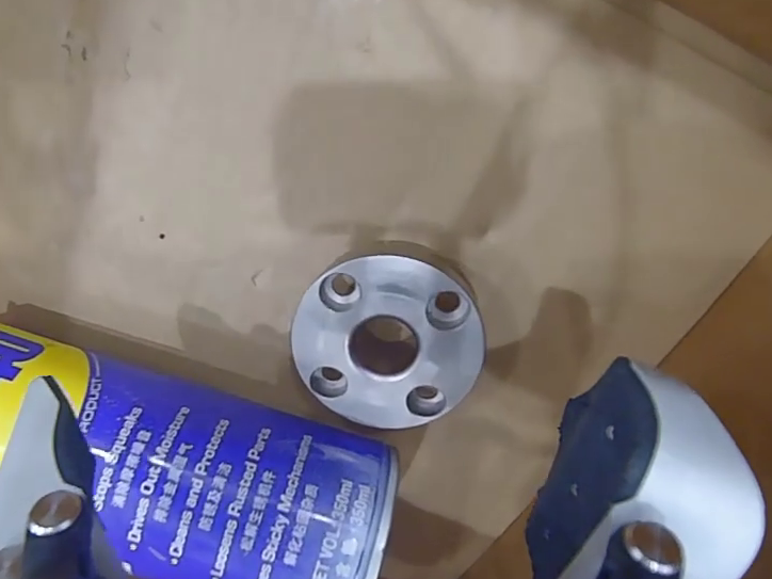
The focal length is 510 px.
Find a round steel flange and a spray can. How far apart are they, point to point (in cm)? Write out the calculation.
Round steel flange: at (388, 334), depth ≈ 15.4 cm
Spray can: at (231, 502), depth ≈ 14.1 cm
Offset in the image plane ≈ 6.5 cm
Depth offset = 15.4 − 14.1 = 1.3 cm
Distance = √(offset in the image plane² + depth offset²) = √(6.5² + 1.3²) = 6.6 cm
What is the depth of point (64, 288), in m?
0.185
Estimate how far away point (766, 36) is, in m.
0.103
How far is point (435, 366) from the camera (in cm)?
14.7
